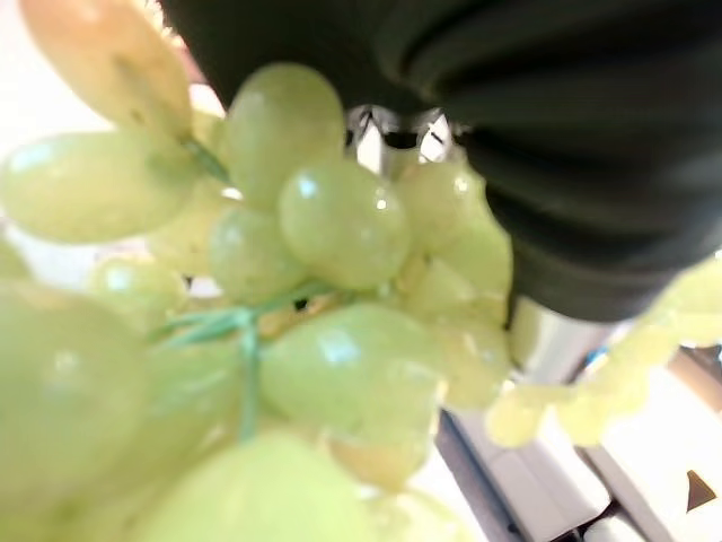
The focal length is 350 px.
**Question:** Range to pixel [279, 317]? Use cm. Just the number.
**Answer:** 7.9

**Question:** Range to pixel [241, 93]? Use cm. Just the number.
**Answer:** 6.6

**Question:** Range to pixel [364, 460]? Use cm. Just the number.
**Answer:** 7.4

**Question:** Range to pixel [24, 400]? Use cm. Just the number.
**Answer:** 5.0

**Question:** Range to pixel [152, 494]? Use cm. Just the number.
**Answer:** 6.1

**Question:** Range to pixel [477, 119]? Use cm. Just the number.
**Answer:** 5.3

